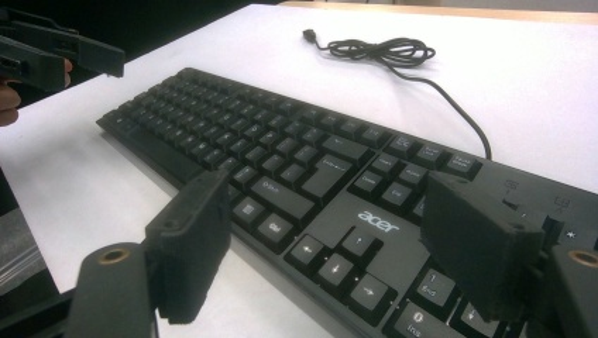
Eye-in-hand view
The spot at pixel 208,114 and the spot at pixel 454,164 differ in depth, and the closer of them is the spot at pixel 454,164.
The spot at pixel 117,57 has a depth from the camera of 269 mm.
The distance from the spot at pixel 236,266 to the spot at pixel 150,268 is 125 mm.
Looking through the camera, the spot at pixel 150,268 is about 64 mm away.
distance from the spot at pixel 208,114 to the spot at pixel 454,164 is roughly 208 mm
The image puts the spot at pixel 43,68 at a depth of 200 mm.
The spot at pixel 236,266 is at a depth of 184 mm.
